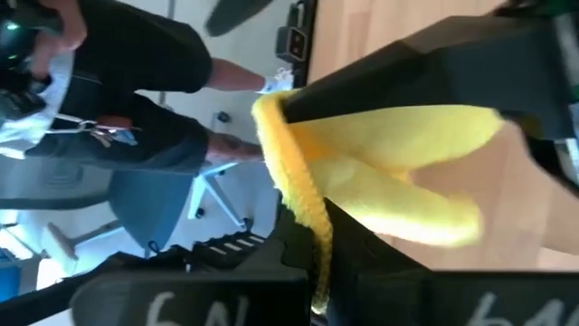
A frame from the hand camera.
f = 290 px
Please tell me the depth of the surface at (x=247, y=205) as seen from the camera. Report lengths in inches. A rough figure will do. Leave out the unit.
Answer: 65
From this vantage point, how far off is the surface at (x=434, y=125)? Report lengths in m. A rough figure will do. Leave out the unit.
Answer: 0.13
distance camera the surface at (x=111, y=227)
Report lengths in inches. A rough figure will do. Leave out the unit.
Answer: 54
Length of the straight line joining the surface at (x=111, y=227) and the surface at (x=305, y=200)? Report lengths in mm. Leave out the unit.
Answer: 1572
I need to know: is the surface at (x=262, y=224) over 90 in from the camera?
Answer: No.
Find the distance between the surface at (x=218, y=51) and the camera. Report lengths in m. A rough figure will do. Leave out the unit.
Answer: 1.84
